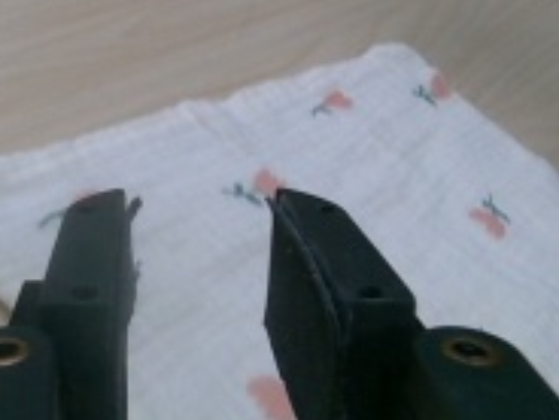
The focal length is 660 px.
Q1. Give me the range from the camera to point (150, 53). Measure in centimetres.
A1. Relative to the camera, point (150, 53) sits at a depth of 30.8cm.

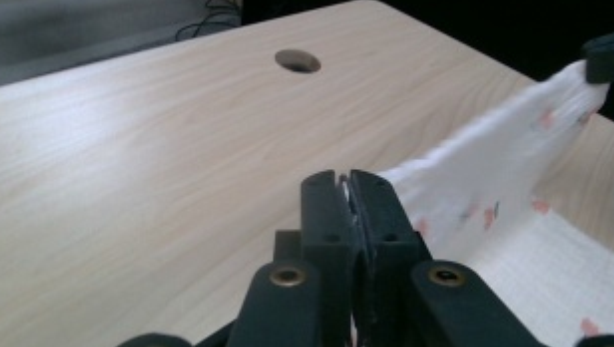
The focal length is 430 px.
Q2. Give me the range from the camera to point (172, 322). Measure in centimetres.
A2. Relative to the camera, point (172, 322) sits at a depth of 22.1cm.

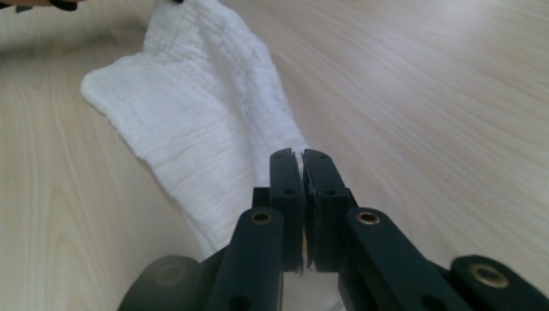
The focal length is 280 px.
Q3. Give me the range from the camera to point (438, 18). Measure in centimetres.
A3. Relative to the camera, point (438, 18) sits at a depth of 28.8cm.

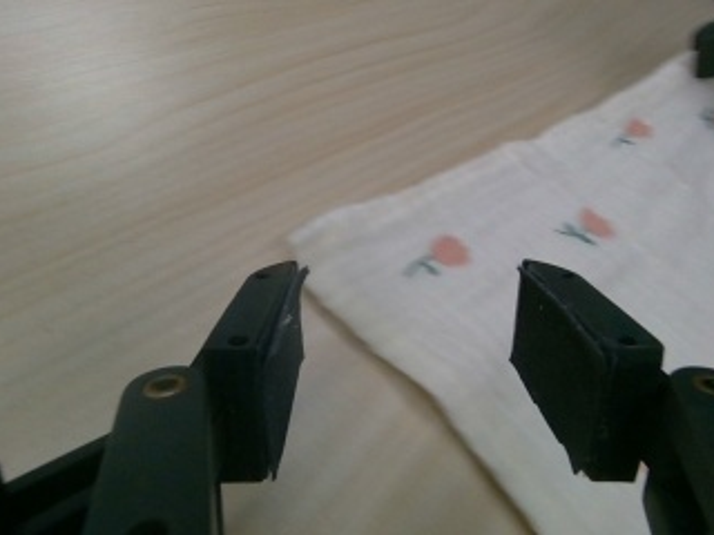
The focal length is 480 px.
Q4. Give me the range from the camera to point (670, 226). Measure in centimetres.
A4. Relative to the camera, point (670, 226) sits at a depth of 22.9cm.

